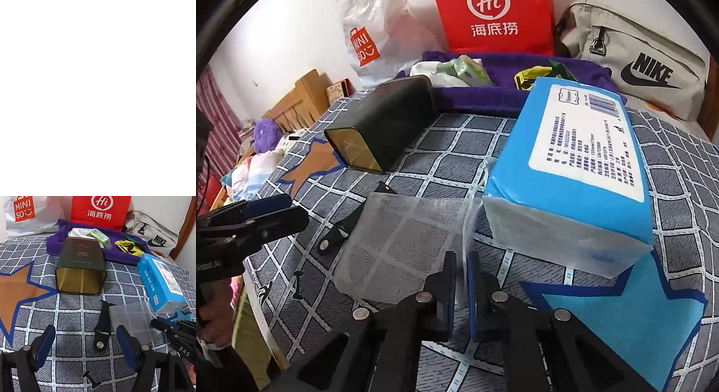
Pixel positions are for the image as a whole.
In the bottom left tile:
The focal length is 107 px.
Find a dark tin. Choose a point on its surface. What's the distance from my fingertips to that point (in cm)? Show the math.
Where the fingertips would meet: pixel (85, 327), depth ≈ 13.1 cm
Dark tin: pixel (81, 269), depth ≈ 14.9 cm
Forward = object depth − fingertip depth = 14.9 − 13.1 = 1.8 cm
Right of the fingertips ≈ -0.6 cm
Down from the fingertips ≈ -7.8 cm
Straight-line distance = √(forward² + right² + down²) = √(1.8² + (-0.6)² + (-7.8)²) = 8.0 cm
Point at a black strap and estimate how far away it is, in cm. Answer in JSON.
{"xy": [103, 328], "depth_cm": 16.5}
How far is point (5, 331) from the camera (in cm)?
13.0
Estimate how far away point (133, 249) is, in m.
0.301
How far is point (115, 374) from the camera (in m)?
0.125
